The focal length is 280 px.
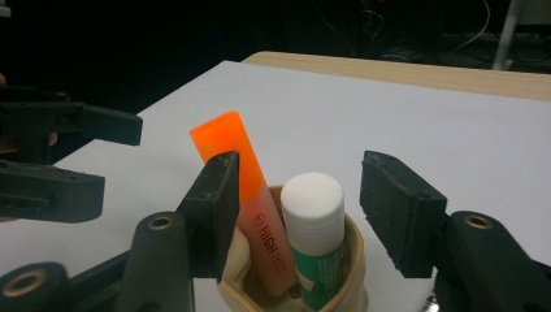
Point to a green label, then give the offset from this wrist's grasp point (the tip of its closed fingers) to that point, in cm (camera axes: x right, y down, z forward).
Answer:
[320,273], offset (1.0, 4.3, 0.5)

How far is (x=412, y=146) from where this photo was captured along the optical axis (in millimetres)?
268

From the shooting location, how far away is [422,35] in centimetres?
149.9

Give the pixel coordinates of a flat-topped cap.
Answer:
[243, 195]

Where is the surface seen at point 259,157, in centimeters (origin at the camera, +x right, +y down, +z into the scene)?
(-1.7, 0.3, 31.0)

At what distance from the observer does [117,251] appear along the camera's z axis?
255 mm

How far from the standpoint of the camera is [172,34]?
4.194 feet

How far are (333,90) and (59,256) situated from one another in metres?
0.358

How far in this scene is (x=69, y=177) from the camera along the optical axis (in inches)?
4.96

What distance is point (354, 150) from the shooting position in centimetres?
28.3

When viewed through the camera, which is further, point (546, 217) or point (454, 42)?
point (454, 42)

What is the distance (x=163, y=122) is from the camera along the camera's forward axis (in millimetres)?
426

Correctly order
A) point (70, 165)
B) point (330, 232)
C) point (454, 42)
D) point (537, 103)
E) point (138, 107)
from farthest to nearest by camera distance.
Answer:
point (454, 42) → point (138, 107) → point (70, 165) → point (537, 103) → point (330, 232)

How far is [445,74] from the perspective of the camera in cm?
38.5

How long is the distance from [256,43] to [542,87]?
4.508ft

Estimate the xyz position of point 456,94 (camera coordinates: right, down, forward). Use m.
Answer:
(0.202, -0.068, 0.312)

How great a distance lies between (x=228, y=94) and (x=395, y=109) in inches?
9.97

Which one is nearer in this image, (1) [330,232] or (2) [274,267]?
(1) [330,232]

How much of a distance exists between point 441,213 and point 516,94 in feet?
1.182
